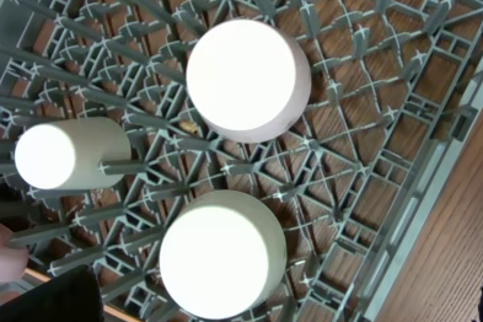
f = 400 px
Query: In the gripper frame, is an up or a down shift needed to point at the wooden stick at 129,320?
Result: down
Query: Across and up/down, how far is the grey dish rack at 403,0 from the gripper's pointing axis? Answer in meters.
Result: 0.118 m right; 0.033 m up
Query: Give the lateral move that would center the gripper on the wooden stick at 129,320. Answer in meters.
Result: 0.169 m left
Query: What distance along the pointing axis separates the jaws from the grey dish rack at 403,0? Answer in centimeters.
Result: 37.2 cm
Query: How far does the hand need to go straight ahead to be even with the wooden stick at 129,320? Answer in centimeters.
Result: 22.8 cm
